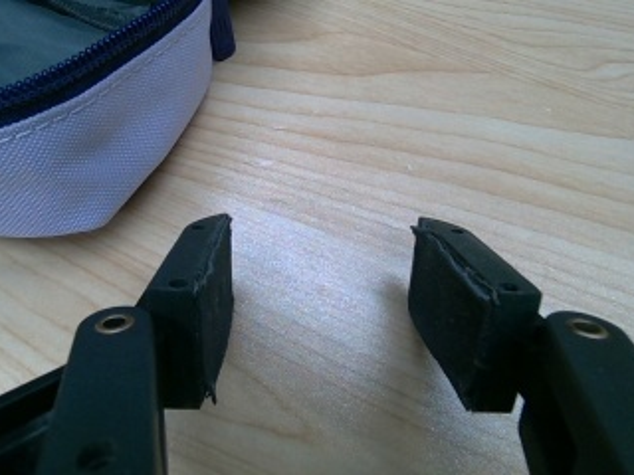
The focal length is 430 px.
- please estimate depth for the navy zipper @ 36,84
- 7.4 cm
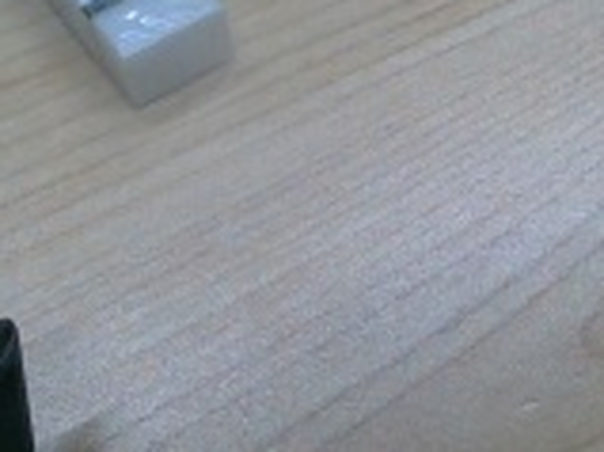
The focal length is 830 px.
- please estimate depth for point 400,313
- 10.8 cm
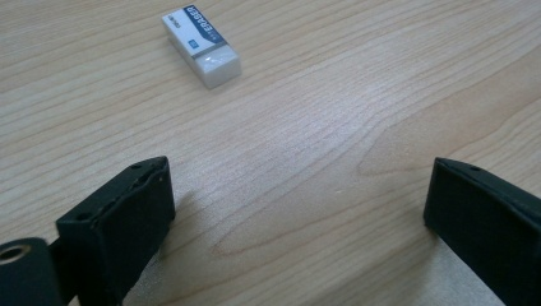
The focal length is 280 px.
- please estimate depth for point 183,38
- 12.3 cm
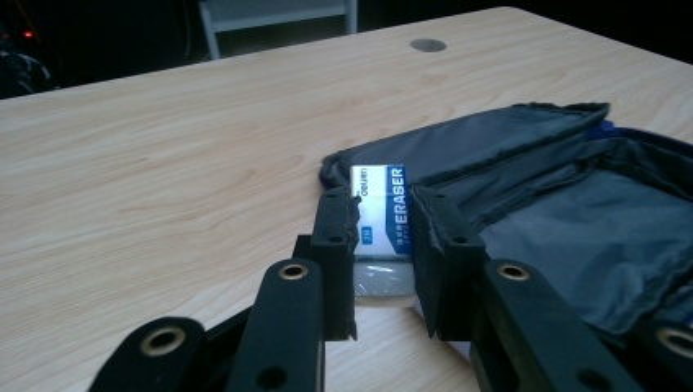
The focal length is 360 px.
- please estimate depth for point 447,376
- 17.4 cm
